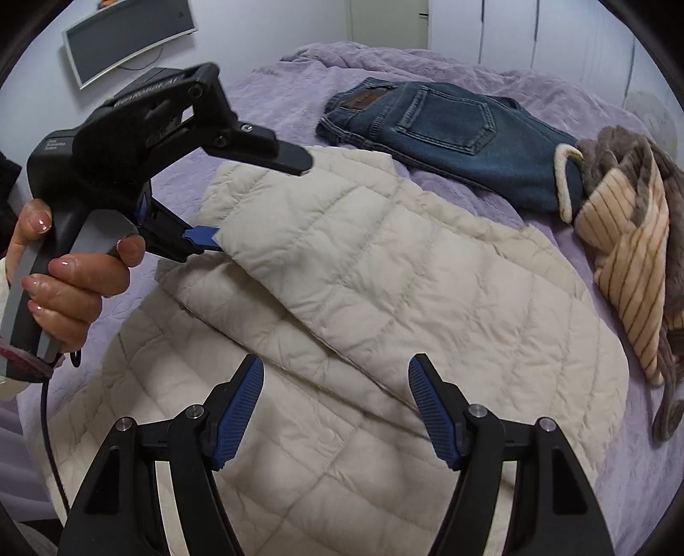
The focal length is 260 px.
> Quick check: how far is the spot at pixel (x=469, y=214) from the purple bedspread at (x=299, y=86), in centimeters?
59.5 cm.
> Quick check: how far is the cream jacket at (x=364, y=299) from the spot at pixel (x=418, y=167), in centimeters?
23.6 cm.
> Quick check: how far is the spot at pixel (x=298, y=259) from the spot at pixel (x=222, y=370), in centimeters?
9.2 cm.
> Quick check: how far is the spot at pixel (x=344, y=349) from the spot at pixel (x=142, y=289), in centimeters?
23.6 cm.
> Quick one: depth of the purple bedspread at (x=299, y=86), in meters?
0.530 m.
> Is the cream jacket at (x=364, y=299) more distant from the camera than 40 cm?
Nope.
